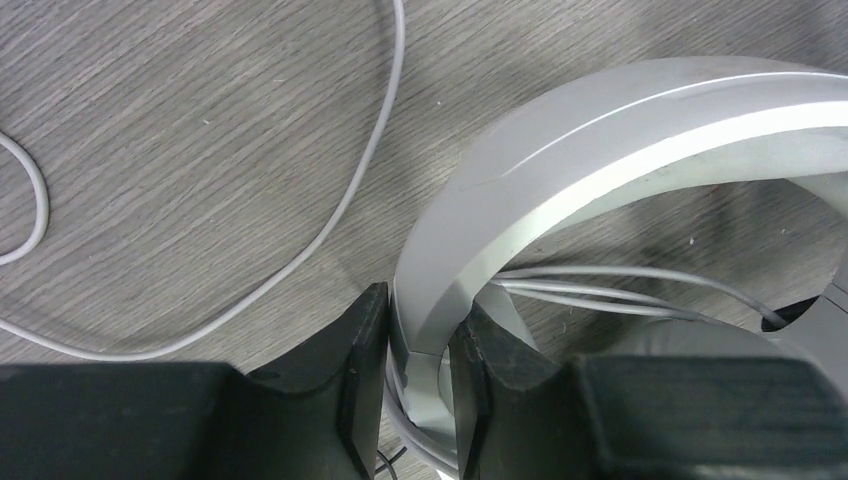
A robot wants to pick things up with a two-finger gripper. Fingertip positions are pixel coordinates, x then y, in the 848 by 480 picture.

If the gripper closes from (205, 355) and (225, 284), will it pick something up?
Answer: No

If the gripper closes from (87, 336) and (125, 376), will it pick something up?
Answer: No

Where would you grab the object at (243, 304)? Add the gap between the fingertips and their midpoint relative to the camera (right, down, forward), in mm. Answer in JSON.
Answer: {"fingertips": [[193, 304], [227, 343]], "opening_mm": 26, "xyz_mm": [-103, 39, 208]}

